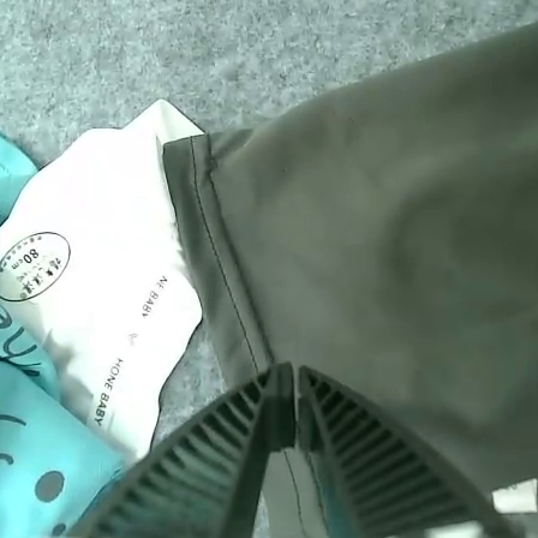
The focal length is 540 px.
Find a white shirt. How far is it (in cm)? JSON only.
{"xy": [99, 276], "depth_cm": 21.9}
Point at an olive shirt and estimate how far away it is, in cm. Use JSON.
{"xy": [458, 240], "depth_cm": 20.1}
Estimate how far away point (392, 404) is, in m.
0.200
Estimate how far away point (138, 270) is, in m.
0.221
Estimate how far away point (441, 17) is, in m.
0.214
